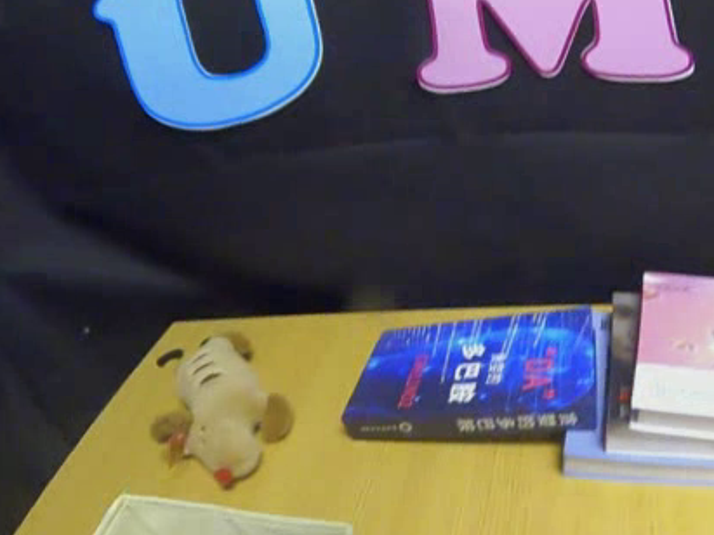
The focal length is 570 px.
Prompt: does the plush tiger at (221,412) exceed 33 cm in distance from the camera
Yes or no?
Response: Yes

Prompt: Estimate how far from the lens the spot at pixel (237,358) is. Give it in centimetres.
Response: 73.2 cm

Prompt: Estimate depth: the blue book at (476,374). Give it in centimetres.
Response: 57.7 cm

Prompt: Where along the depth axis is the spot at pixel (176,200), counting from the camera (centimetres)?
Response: 90.0 cm

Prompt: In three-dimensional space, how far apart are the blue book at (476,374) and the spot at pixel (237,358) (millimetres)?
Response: 324 mm

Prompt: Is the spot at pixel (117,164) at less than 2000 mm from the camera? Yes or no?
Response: Yes

